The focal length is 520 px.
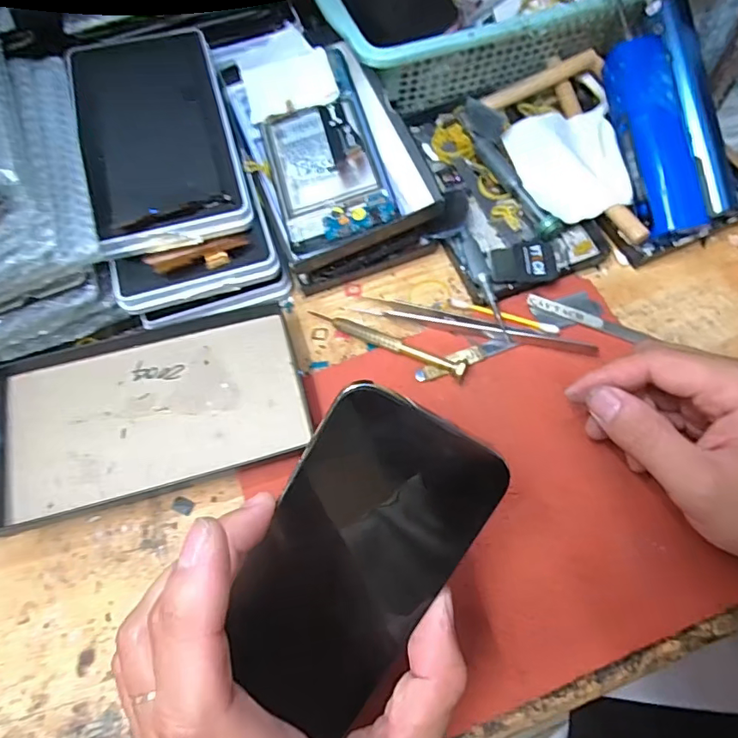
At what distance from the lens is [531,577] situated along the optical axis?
27.1 centimetres

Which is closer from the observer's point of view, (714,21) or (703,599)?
(703,599)

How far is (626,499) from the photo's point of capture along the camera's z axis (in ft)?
0.924

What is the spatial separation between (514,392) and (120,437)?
0.770 ft

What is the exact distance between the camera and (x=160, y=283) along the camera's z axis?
12.66 inches

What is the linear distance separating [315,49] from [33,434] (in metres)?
0.310

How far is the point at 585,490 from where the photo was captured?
28.3 cm

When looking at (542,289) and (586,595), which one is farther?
(542,289)

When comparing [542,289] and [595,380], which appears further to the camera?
[542,289]

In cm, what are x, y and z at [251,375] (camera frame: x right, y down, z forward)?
(-7.2, 0.4, 31.9)

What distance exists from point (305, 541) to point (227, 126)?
0.271 m

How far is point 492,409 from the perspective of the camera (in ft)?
1.020

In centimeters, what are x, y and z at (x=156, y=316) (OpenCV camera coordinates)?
(-14.1, -3.5, 34.4)

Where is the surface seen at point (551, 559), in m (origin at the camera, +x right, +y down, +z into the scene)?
(0.096, 0.100, 0.273)

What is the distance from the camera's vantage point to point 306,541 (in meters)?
0.251

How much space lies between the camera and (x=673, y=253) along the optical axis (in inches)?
14.12

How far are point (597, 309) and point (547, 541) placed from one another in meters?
0.151

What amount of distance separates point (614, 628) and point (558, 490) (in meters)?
0.071

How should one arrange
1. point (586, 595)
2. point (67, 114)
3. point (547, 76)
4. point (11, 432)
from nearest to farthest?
1. point (586, 595)
2. point (11, 432)
3. point (67, 114)
4. point (547, 76)

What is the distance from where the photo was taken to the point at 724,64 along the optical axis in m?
0.346

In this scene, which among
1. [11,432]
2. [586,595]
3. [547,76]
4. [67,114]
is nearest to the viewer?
[586,595]

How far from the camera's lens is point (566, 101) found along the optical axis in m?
0.395

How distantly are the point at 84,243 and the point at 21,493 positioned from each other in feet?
0.469
